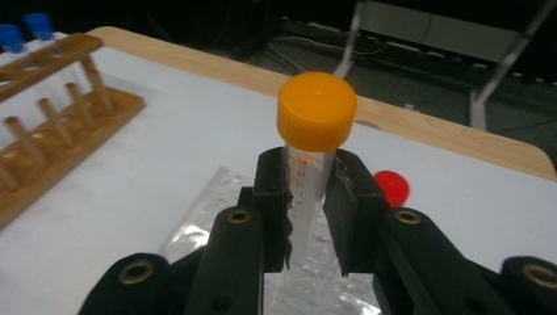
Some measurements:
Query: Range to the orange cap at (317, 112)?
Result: 5.9 centimeters
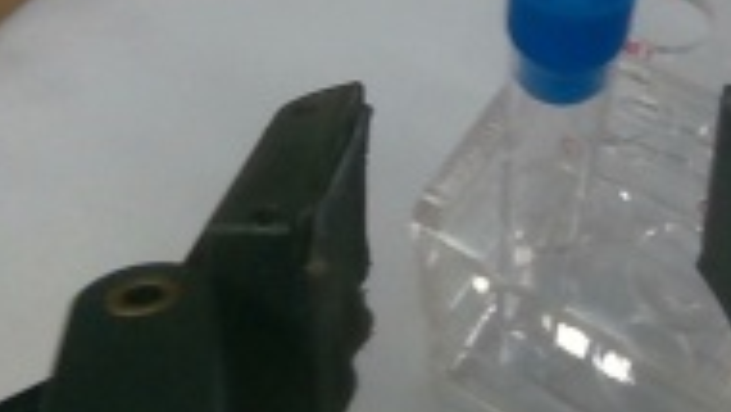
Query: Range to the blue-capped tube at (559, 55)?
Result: 9.8 centimeters
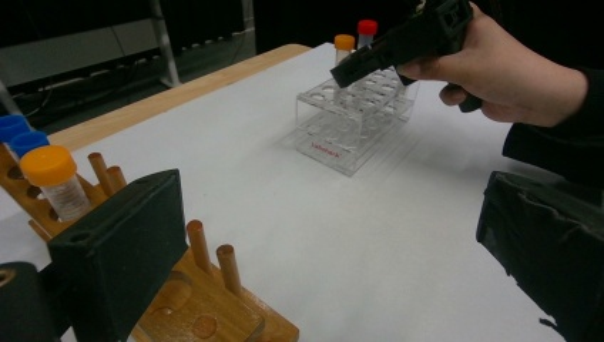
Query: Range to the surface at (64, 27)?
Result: 158.4 centimeters
